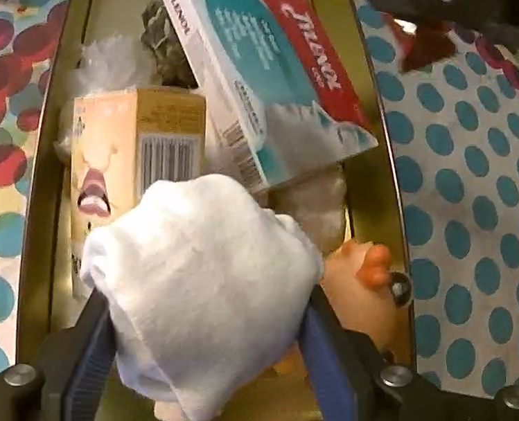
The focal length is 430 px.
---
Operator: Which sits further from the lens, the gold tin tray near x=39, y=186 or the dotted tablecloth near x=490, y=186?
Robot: the dotted tablecloth
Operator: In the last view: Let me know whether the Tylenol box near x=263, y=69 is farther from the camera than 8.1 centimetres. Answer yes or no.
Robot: yes
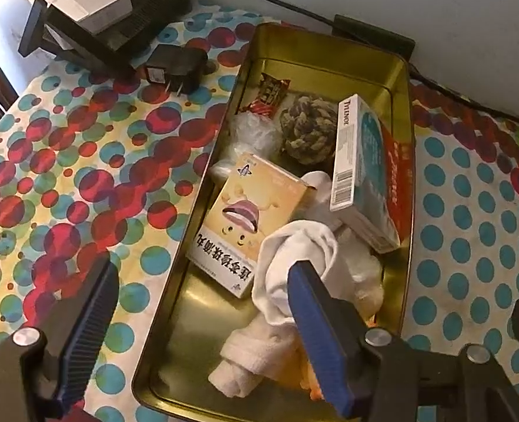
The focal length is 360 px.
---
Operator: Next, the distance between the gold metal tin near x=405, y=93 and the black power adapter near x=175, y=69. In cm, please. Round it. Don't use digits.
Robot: twenty-two centimetres
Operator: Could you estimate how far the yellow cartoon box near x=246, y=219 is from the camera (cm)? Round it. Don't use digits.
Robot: twenty-three centimetres
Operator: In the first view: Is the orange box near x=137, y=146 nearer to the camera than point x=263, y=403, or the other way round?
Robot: the orange box near x=137, y=146
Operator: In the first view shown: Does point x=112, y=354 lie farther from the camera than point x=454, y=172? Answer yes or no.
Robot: no
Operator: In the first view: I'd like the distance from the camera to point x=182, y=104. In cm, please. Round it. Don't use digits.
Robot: thirteen centimetres
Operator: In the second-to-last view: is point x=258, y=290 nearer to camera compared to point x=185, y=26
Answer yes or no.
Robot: yes
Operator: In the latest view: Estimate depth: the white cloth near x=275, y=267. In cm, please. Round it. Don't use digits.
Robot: twenty centimetres
